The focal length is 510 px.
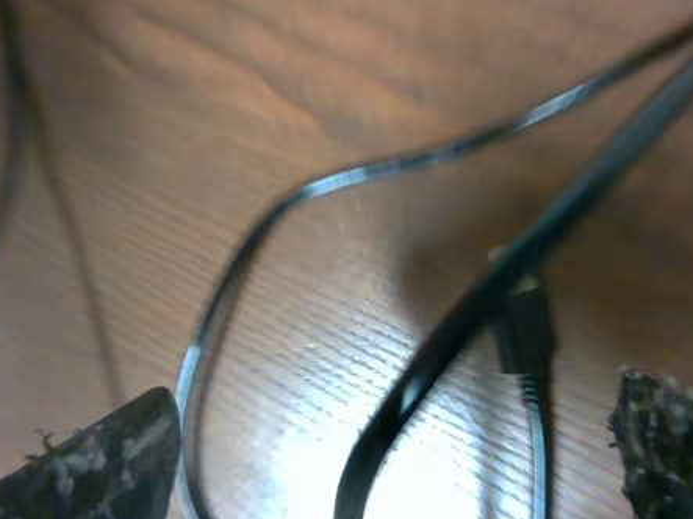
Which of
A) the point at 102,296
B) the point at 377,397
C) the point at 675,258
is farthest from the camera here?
the point at 102,296

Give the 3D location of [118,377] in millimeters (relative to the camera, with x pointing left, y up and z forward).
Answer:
(85, -44, 196)

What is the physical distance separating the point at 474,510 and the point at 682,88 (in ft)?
0.43

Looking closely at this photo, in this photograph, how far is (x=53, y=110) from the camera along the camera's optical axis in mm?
214

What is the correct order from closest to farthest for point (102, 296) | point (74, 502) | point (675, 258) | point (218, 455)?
1. point (74, 502)
2. point (675, 258)
3. point (218, 455)
4. point (102, 296)

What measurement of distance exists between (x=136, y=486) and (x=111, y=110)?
16.0 cm

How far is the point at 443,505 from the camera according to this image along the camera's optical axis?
14.8cm

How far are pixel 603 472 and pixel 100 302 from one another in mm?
181

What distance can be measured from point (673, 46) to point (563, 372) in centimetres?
9.3

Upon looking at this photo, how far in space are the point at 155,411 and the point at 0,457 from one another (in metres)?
0.18

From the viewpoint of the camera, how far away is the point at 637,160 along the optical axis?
13.0 centimetres

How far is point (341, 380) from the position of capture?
6.35 inches

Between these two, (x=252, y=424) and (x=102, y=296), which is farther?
(x=102, y=296)

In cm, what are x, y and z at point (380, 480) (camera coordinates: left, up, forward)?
(-1.1, -6.8, 15.5)

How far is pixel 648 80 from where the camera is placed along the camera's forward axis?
0.426 feet

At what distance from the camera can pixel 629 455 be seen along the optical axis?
88 millimetres

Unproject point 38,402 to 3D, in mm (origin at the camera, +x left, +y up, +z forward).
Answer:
(122, -57, 211)

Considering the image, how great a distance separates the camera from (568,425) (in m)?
0.14

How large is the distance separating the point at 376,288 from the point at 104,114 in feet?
0.43

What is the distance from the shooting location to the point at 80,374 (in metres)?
0.20

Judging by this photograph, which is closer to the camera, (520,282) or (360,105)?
(520,282)

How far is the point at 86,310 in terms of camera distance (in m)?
0.20

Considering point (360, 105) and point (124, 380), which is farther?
point (124, 380)
